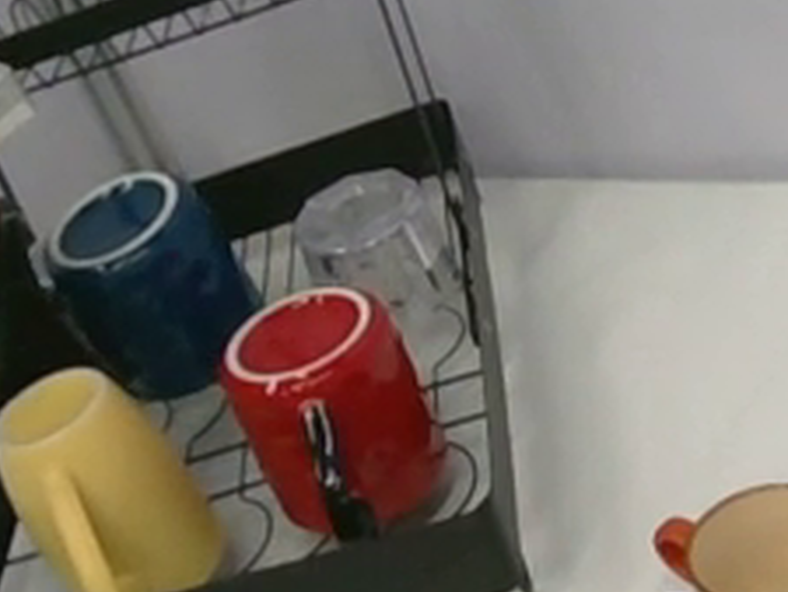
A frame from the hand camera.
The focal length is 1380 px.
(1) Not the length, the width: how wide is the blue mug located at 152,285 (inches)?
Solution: Around 3.3 in, I'd say.
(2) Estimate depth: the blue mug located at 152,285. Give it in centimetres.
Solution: 65.6 cm.
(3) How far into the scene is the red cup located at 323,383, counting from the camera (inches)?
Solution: It's about 23.5 in away.
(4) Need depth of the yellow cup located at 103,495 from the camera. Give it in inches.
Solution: It's about 23.9 in away.
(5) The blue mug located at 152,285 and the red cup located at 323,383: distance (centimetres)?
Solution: The distance is about 11.8 cm.
